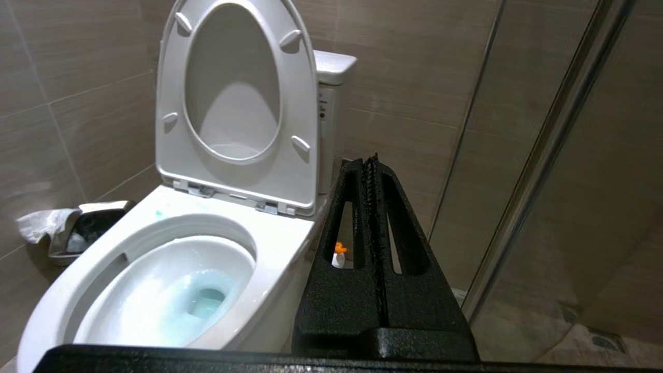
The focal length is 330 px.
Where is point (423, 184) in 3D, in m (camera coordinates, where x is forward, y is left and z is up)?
(1.010, -0.275, 0.010)

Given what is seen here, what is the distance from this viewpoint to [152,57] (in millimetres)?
1075

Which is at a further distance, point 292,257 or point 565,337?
point 565,337

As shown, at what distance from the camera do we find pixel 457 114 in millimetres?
879

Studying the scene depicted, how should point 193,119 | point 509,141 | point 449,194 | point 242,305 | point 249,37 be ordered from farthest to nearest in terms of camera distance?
point 449,194, point 509,141, point 193,119, point 249,37, point 242,305

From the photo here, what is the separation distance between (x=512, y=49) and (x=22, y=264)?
4.273ft

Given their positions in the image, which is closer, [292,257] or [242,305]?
[242,305]

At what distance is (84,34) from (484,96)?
3.405ft

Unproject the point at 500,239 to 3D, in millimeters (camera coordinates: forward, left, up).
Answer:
(404, -204, -63)

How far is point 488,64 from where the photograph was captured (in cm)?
77.1

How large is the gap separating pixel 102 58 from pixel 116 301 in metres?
0.680

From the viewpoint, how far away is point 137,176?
3.749 ft

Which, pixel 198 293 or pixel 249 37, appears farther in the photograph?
pixel 198 293

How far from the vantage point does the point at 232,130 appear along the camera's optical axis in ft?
2.484

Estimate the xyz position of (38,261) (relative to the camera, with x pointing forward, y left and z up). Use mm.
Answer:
(877, 783, -199)

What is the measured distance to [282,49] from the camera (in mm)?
638

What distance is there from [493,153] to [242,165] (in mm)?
647

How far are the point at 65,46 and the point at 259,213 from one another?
2.131ft

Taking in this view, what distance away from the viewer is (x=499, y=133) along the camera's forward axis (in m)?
0.847

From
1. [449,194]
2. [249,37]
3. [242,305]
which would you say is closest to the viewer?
[242,305]

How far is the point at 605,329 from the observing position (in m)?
1.081

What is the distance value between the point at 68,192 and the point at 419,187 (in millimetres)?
1008

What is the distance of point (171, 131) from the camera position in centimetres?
76.4
